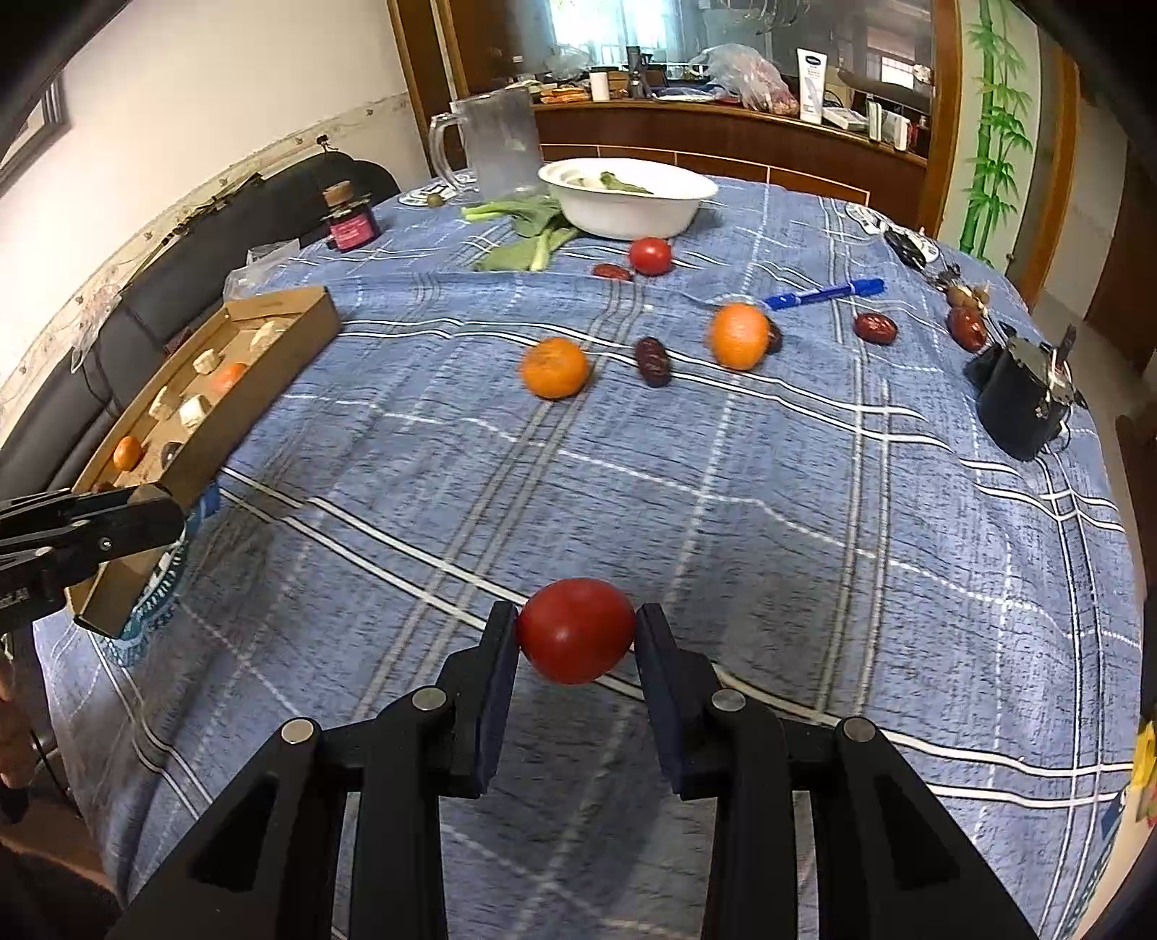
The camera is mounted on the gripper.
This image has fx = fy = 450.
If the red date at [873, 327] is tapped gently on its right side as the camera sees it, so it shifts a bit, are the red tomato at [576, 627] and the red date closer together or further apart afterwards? closer together
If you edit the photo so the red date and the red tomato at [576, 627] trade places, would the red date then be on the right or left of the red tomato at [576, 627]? left
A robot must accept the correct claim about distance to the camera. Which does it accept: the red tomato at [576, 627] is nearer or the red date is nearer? the red tomato is nearer
